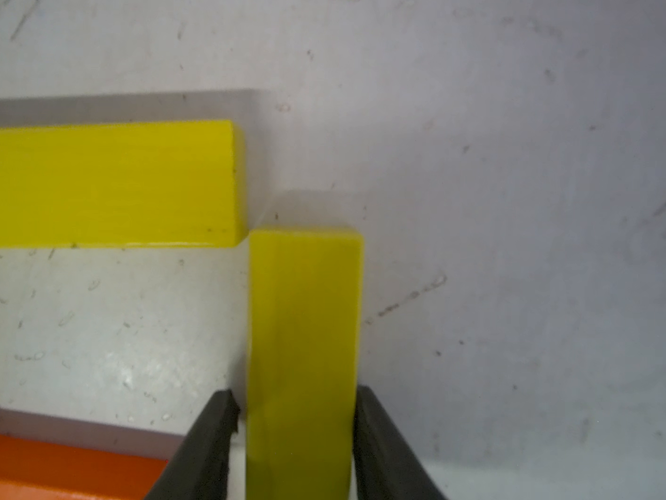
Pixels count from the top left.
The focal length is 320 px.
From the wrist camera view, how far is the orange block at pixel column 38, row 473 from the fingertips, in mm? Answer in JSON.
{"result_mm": 78}
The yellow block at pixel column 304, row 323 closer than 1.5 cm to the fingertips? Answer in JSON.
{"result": false}
